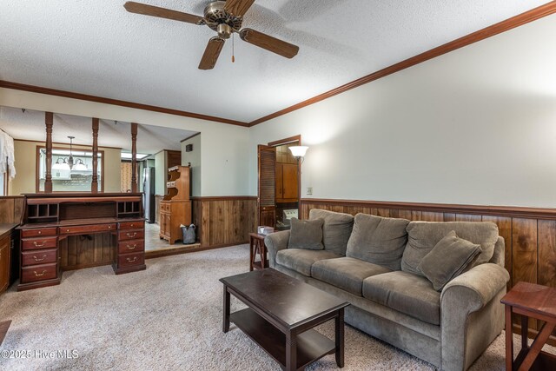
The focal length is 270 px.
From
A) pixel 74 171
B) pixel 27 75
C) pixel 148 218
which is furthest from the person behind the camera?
pixel 148 218

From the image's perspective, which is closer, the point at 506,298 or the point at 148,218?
the point at 506,298

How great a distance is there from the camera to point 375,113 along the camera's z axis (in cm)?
325

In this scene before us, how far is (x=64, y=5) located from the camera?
2029 mm

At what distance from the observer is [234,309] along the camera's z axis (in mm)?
2605

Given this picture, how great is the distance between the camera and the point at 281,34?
2463 mm

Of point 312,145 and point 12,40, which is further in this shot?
point 312,145

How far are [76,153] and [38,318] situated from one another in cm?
585

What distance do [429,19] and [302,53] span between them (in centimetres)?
116

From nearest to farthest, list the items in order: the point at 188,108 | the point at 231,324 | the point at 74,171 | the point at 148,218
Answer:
the point at 231,324, the point at 188,108, the point at 74,171, the point at 148,218

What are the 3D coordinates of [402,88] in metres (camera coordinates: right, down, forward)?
(1.39, -1.09, 2.97)

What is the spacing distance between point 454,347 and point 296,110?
3.71m

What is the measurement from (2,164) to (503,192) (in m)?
6.78

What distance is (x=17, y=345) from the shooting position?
2.03m

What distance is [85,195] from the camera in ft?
12.3

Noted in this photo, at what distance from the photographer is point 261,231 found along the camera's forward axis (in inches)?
153

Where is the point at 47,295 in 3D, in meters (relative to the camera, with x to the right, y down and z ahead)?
(-2.57, 1.23, 2.97)

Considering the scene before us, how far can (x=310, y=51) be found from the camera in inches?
109

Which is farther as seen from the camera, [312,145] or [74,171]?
[74,171]

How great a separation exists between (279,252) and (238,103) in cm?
256

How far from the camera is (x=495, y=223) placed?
2283 mm

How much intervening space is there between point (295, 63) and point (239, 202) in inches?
127

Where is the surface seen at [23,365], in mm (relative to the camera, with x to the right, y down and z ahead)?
(-1716, 1214, 1800)
